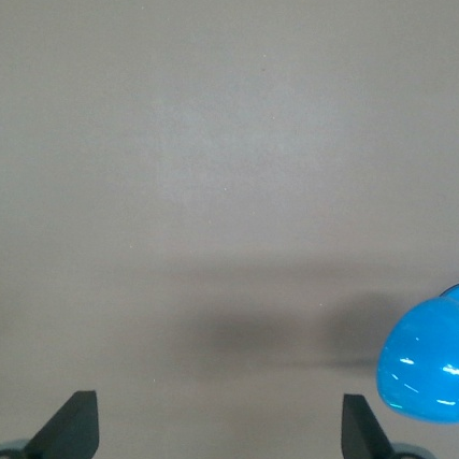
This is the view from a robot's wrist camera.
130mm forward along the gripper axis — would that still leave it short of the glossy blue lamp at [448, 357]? yes
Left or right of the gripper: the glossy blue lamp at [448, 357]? right
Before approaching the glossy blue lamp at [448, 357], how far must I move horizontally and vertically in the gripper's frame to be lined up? right 170mm, down 44mm
